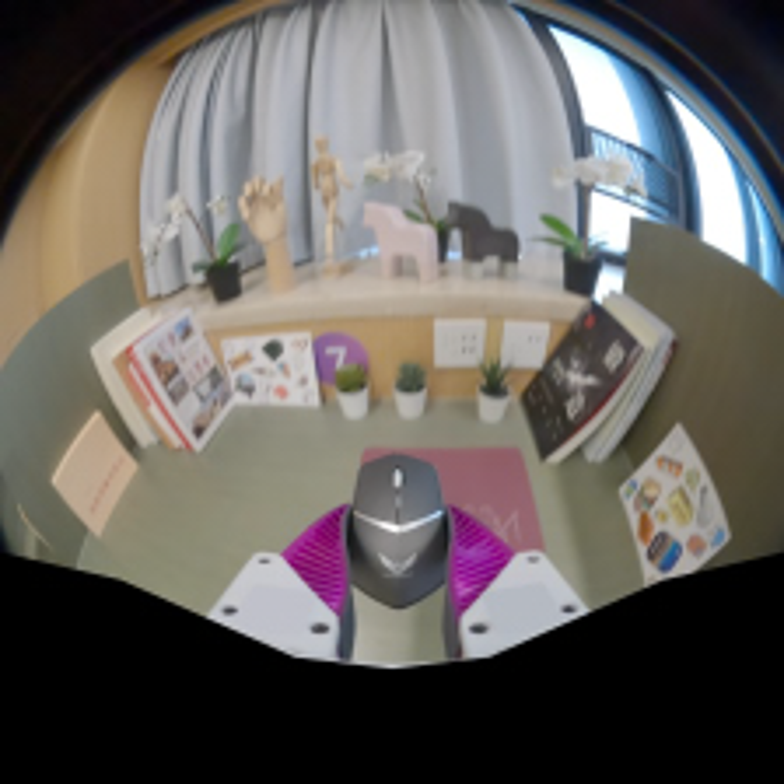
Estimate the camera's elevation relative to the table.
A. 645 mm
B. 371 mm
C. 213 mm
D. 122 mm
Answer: B.
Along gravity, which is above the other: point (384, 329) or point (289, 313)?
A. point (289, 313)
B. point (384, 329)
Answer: A.
